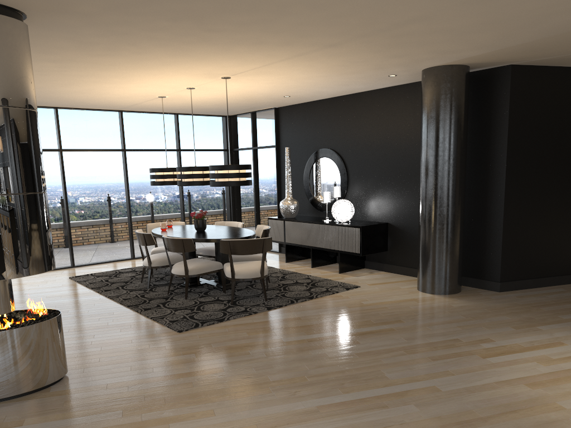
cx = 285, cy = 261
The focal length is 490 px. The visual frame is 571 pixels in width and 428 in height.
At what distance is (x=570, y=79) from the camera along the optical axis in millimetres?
6011

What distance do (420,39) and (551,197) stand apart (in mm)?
3002

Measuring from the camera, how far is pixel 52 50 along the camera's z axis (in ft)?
14.9

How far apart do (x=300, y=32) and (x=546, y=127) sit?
3.60m

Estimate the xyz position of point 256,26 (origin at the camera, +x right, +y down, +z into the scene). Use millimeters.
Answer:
(-230, -1883, 3947)

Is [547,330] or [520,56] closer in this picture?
[547,330]

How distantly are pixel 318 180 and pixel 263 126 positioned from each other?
184 cm

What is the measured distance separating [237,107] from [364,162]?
110 inches

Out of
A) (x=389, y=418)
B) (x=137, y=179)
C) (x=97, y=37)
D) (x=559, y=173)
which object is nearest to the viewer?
(x=389, y=418)

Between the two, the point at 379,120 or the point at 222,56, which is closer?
the point at 222,56

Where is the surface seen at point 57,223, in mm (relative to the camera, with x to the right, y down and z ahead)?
(-3931, -655, 8495)

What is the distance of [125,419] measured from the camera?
3263mm

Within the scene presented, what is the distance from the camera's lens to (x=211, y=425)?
3158 millimetres

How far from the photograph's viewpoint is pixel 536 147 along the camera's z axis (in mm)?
6032

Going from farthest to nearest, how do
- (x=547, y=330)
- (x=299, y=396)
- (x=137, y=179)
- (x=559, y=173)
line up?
(x=137, y=179), (x=559, y=173), (x=547, y=330), (x=299, y=396)

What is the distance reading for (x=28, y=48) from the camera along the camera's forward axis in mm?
3511

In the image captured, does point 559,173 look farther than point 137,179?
No

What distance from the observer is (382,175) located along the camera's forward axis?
743cm

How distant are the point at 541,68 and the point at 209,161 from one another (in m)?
6.31

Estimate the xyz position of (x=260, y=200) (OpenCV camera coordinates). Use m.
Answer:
(-0.50, -1.21, 9.89)

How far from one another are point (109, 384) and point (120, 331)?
4.45ft

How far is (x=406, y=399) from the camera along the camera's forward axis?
11.3ft

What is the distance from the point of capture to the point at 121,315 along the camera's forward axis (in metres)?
5.67
